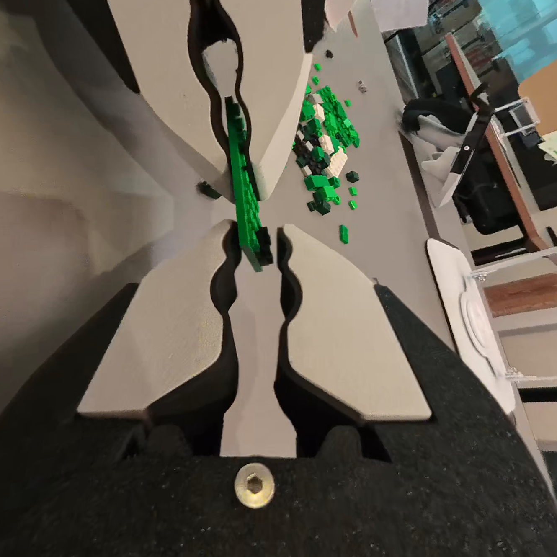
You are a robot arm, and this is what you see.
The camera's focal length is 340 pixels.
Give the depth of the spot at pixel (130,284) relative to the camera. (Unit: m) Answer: 0.091 m.
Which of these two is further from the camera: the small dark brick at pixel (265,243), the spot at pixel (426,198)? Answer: The spot at pixel (426,198).
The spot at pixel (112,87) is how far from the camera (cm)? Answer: 16.2 cm.
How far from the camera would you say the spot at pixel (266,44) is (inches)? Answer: 4.1 in.
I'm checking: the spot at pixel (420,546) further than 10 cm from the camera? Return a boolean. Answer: False
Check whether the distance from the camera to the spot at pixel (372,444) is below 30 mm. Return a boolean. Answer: False
